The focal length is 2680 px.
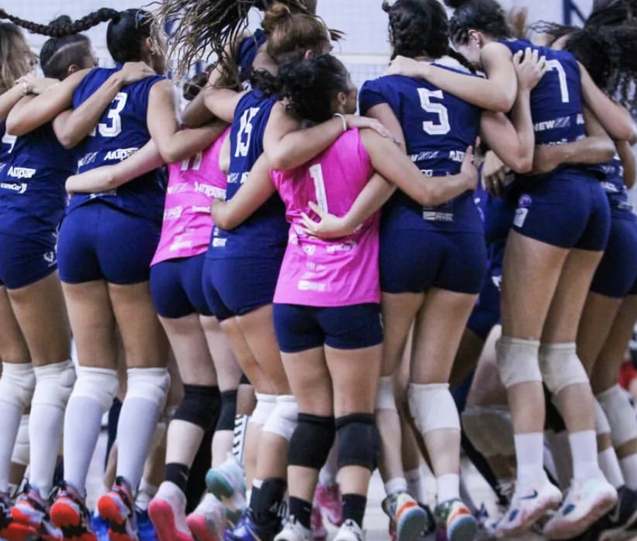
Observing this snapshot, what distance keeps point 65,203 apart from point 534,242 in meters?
2.16

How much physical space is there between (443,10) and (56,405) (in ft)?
7.49

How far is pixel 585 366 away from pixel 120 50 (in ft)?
6.96

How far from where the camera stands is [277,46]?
29.2 ft

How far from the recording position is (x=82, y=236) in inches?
379

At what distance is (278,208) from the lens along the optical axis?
901 centimetres

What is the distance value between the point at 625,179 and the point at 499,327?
2.77ft

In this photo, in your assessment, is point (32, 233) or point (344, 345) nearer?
point (344, 345)

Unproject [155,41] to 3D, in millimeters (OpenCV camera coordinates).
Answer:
(-605, -850, 9905)

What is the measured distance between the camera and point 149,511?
899cm

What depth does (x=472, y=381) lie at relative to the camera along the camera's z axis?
10.9 meters

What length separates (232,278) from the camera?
8.83 m

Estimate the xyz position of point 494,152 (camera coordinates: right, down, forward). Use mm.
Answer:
(605, -405, 9196)

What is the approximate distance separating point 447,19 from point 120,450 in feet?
6.36

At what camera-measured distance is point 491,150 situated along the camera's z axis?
31.1 feet

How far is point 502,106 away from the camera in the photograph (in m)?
8.84

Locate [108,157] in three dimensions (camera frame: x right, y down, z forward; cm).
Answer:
(-77, -42, 982)

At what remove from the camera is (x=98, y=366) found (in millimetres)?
9834

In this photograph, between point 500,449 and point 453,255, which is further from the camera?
point 500,449

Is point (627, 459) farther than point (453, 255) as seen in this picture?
Yes

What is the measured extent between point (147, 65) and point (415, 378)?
198cm
